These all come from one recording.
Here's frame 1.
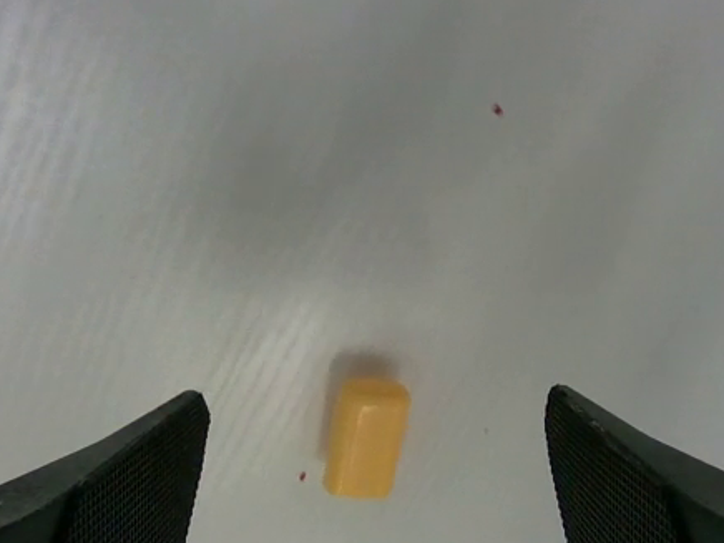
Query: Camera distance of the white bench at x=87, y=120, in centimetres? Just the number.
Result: 18
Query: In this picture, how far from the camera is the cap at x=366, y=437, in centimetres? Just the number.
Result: 20
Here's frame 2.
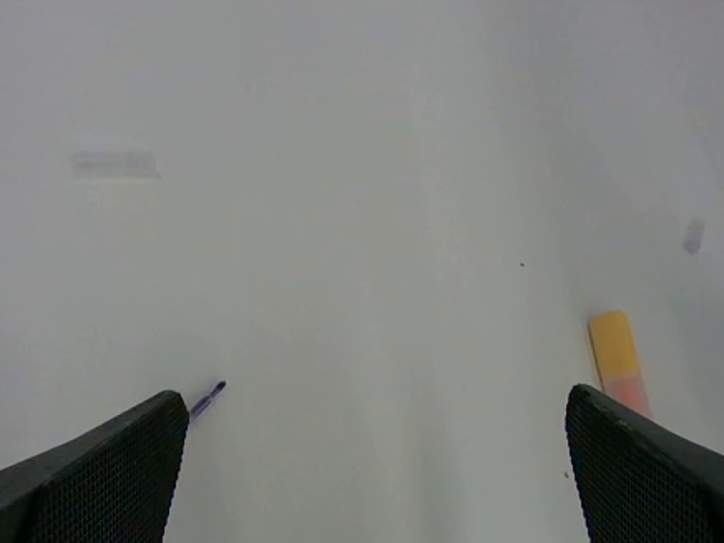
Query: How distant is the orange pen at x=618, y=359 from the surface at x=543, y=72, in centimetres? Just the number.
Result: 25
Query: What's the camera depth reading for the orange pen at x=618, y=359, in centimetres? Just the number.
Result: 39
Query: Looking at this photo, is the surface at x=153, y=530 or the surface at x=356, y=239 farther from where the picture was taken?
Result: surface at x=356, y=239
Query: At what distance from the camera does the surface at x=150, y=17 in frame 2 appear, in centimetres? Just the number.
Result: 44
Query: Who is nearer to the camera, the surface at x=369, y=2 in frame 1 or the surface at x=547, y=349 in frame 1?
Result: surface at x=369, y=2 in frame 1
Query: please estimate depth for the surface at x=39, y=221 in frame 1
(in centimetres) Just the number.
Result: 18
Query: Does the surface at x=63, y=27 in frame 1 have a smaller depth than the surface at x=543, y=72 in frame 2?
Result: Yes
